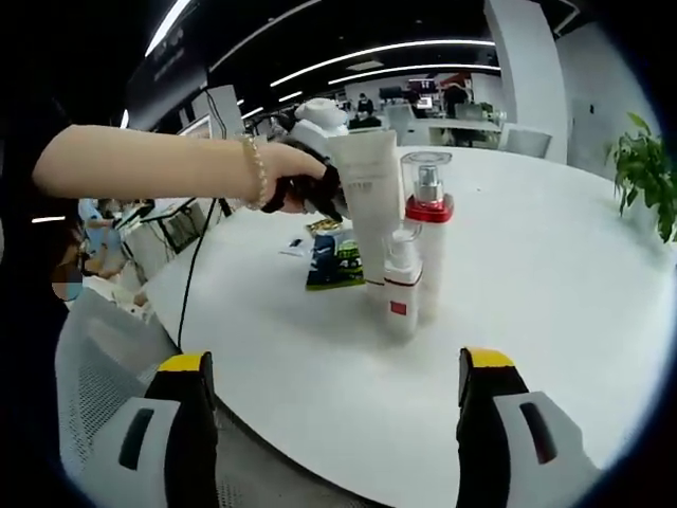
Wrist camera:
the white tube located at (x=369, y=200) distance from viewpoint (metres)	0.192
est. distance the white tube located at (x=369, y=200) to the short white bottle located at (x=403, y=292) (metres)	0.084
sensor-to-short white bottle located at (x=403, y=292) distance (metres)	0.171
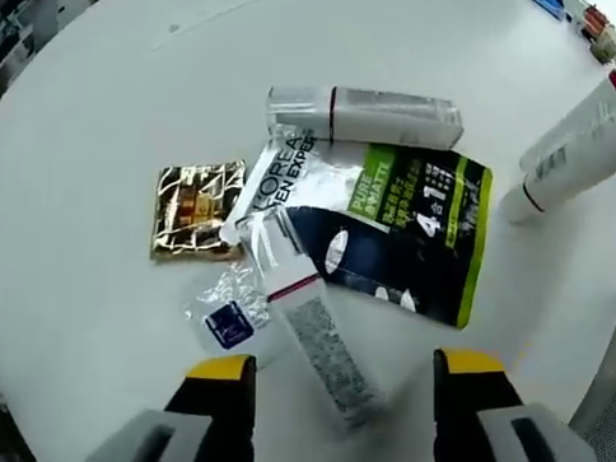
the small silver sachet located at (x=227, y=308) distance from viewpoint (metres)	0.144
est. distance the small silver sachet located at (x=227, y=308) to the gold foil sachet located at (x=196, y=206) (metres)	0.065
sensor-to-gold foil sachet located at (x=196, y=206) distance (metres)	0.159
